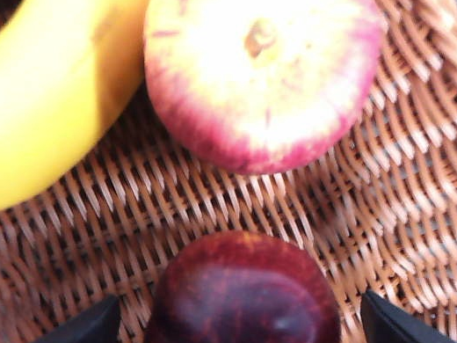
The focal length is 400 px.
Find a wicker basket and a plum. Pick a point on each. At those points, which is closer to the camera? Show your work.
Wicker basket: pixel (411, 199), depth ≈ 14.8 cm
Plum: pixel (242, 326), depth ≈ 9.9 cm
Depths: 9.9 < 14.8
Answer: plum
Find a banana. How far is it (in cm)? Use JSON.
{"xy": [38, 102], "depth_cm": 10.7}
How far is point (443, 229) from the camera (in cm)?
14.2
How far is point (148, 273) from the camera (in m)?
0.16
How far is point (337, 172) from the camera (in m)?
0.17
